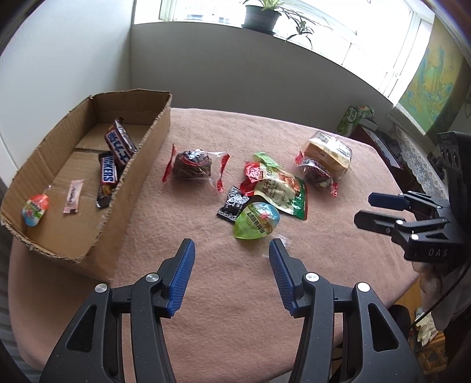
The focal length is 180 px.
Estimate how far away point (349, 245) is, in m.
0.206
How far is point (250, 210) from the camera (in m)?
0.192
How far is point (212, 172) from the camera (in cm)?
21.6
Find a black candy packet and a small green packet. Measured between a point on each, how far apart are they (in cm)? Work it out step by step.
Black candy packet: pixel (234, 205), depth ≈ 19.9 cm
Small green packet: pixel (259, 218), depth ≈ 18.3 cm
Offset in the image plane ≈ 2.8 cm
Depth offset = 19.9 - 18.3 = 1.6 cm
Total distance = √(offset in the image plane² + depth offset²) = √(2.8² + 1.6²) = 3.2 cm
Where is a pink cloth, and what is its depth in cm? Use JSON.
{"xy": [232, 330], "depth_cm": 12.6}
